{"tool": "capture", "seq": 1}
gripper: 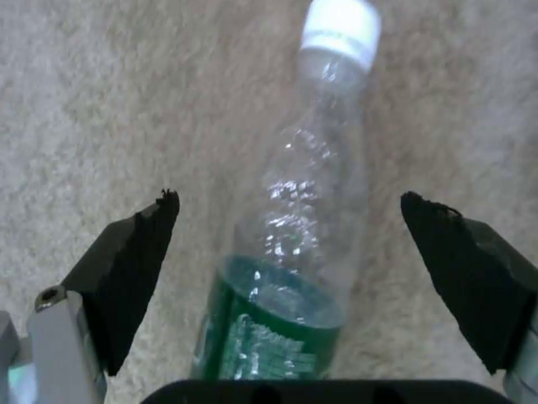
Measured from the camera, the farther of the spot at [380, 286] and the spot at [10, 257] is the spot at [10, 257].
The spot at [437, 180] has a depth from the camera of 0.147 m.
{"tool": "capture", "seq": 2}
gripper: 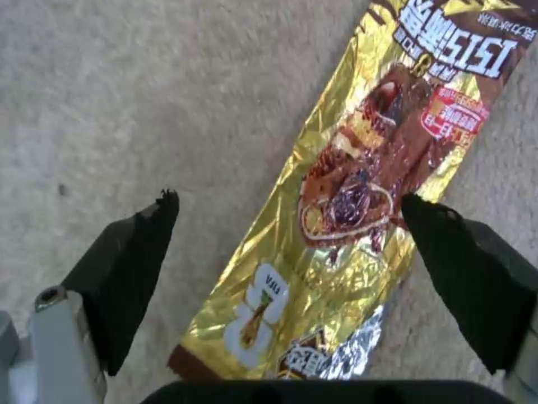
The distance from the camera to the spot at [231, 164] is 0.145 m.
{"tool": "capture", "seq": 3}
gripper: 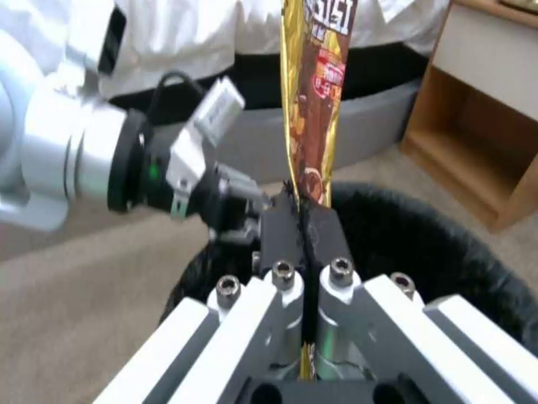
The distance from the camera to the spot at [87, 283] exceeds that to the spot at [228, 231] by 0.394 m.
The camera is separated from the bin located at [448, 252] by 0.212 m.
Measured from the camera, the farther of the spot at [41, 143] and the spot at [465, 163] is the spot at [465, 163].
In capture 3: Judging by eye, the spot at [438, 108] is 1.077 m from the camera.
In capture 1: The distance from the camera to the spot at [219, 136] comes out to 0.160 m.
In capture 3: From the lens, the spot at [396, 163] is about 1.059 m away.
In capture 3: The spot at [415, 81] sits 1.054 m from the camera.
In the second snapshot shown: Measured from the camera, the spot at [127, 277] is 0.084 m away.
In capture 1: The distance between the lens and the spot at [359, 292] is 0.160 m.
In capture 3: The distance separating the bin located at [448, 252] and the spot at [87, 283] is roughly 0.714 m.
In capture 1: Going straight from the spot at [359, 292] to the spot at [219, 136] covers 0.106 m.
